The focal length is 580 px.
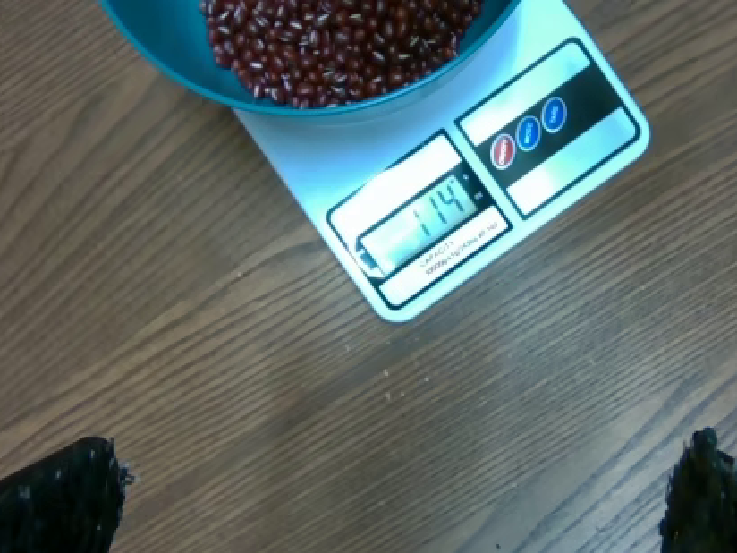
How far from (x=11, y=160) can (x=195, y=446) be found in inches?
7.02

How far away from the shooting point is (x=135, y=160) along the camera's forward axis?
0.999 feet

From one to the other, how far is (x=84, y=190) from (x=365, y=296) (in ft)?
0.51

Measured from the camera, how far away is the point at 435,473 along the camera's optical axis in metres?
0.28

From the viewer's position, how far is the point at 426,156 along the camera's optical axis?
264 mm

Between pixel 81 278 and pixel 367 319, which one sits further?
pixel 81 278

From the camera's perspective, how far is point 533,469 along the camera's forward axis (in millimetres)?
272

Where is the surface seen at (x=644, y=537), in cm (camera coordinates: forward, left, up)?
(26.4, -12.9, -12.2)

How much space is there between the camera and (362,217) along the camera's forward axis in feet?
0.88

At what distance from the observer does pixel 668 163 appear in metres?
0.27

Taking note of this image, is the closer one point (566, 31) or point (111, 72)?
point (566, 31)

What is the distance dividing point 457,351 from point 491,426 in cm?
3.9

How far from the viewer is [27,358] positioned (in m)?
0.31

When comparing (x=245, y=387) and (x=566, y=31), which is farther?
(x=245, y=387)

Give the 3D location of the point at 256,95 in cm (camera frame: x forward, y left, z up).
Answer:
(24.2, 4.6, 7.5)

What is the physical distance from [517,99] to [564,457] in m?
0.17

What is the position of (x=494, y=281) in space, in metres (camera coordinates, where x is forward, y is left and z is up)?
(0.278, -0.061, -0.003)

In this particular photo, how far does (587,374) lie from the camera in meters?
0.27

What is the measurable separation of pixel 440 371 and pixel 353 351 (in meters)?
0.04

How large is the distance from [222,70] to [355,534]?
8.66 inches

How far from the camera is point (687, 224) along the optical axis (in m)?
0.27
